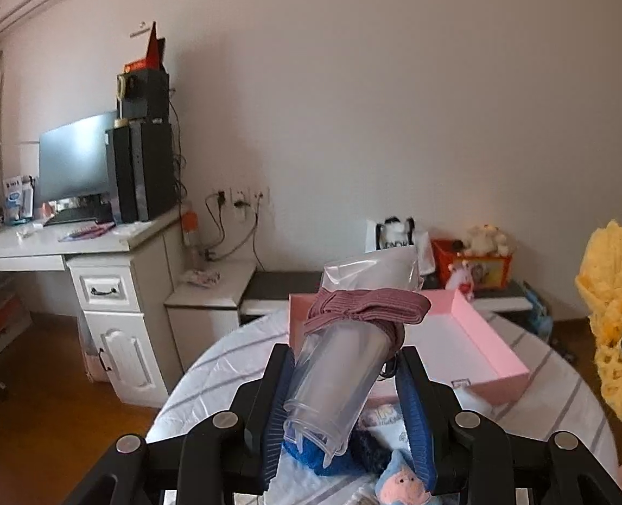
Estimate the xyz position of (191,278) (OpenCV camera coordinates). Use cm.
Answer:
(-49.0, 10.2, 134.3)

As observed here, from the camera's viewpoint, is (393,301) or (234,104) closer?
(393,301)

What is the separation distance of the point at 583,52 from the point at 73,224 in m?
2.79

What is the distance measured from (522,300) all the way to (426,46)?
126.6 cm

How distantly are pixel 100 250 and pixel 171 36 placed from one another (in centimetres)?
105.9

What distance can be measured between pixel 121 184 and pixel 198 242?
1.548 ft

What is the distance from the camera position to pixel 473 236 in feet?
4.63

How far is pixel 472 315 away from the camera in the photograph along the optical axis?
44.5 centimetres

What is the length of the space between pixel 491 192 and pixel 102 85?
6.865 feet

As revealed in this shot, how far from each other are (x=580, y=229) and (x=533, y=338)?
1.78 meters

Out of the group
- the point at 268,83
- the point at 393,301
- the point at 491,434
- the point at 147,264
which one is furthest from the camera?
the point at 268,83

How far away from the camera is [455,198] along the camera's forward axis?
156.9 cm

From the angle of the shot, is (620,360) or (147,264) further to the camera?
(147,264)

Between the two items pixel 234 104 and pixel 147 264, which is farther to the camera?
pixel 234 104

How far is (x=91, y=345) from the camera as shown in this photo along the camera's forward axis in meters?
1.34

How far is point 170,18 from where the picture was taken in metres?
1.28

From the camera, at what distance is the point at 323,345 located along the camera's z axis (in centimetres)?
10.8

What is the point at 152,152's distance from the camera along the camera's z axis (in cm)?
123.2

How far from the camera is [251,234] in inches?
63.86

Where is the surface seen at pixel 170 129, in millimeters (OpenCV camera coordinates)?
(-628, -544, 1359)

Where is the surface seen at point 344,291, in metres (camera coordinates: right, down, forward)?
(0.012, 0.014, 0.118)

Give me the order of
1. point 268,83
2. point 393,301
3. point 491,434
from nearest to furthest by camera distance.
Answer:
point 491,434 → point 393,301 → point 268,83

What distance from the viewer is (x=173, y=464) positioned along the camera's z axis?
0.06m
